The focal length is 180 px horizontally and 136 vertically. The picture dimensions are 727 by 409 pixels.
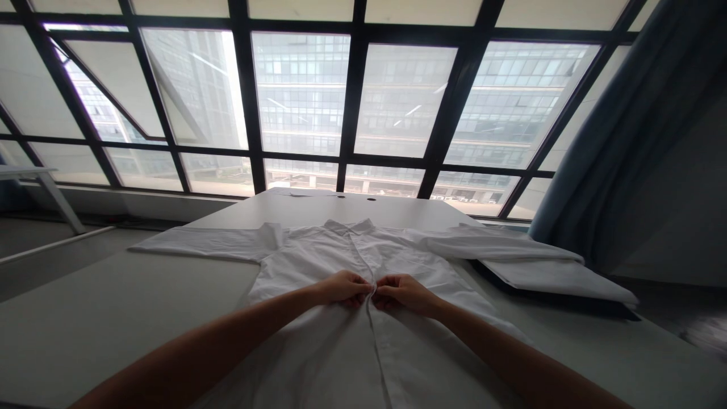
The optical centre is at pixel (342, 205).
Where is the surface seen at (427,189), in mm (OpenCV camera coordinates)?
(841, -215, 1791)

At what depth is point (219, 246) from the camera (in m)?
0.523

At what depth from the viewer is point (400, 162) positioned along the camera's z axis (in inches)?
65.05

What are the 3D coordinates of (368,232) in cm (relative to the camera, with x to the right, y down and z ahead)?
(9.8, 12.8, 66.9)

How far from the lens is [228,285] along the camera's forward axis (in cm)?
38.1

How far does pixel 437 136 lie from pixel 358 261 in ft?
5.350

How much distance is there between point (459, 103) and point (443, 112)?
145 mm

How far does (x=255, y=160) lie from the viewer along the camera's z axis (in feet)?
5.634

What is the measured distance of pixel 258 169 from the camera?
1773 mm

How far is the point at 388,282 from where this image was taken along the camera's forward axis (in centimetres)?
37.8

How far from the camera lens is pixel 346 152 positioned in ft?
5.006

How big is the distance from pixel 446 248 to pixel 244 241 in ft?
2.046

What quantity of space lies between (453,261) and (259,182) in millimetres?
1861

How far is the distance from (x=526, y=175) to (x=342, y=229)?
7.165ft

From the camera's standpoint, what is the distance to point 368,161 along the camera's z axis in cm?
160.0

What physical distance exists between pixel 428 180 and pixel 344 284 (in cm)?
168.6

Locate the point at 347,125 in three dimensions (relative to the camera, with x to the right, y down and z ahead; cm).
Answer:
(4.2, -87.1, 146.9)

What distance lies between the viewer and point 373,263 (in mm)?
445
